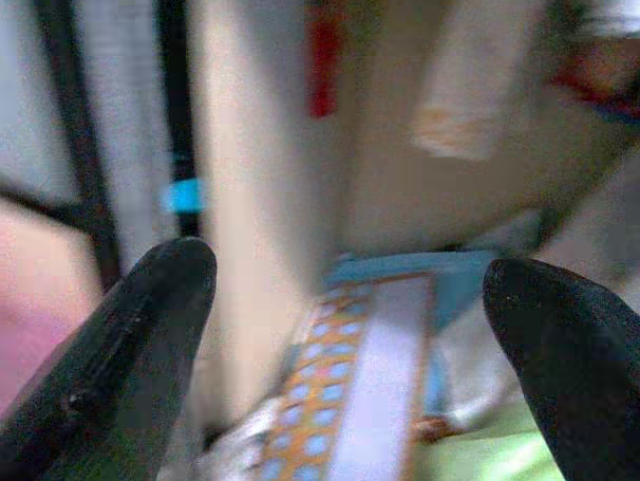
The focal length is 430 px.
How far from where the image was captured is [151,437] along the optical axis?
0.070 metres

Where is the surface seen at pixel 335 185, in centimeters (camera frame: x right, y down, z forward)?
(2.8, -10.1, 79.7)

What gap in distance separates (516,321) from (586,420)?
0.084 ft

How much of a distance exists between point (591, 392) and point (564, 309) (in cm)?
1.4

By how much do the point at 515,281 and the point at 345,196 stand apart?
29.61 inches

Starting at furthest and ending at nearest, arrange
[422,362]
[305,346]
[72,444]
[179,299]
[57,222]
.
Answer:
[305,346] → [422,362] → [57,222] → [179,299] → [72,444]

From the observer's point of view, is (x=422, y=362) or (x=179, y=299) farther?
(x=422, y=362)

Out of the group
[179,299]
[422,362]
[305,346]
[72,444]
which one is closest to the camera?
[72,444]

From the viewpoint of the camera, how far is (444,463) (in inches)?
16.39

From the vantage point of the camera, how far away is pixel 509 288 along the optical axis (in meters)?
0.093

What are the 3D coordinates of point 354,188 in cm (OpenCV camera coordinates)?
(6.6, -10.0, 83.5)

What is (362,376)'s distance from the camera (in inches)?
25.41

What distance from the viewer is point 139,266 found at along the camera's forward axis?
83 millimetres

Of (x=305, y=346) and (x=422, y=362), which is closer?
(x=422, y=362)

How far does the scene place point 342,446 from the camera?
0.570 meters

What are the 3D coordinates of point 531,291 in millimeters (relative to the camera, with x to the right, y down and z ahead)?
(42, 10, 84)

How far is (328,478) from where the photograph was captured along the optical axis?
545 millimetres

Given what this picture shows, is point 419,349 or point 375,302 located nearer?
point 419,349

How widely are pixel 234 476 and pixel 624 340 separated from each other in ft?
2.048

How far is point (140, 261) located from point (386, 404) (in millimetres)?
566

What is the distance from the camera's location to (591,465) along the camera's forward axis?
0.066 m

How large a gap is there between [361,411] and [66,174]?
1.579 ft

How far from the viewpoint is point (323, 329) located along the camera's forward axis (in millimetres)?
771
